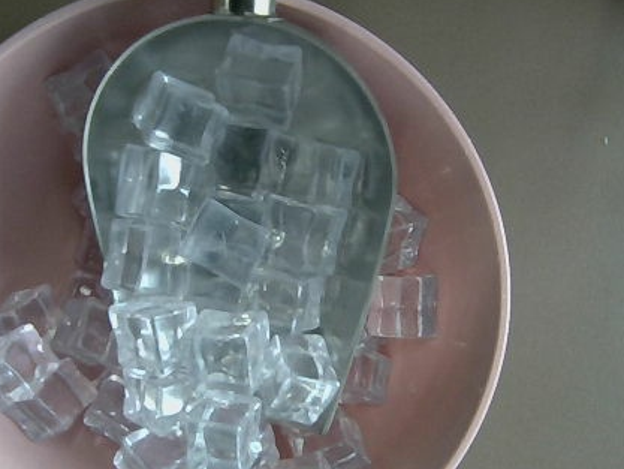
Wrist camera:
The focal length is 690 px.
What's the depth of the surface at (602, 298) in this frame? (in centimeters)

33.3cm

What distance is the surface at (202, 415) from the camera at? (in centimeters)

23.0cm

What's the 3D distance the surface at (597, 466) to the surface at (168, 325)? (in centimeters)

23.3cm

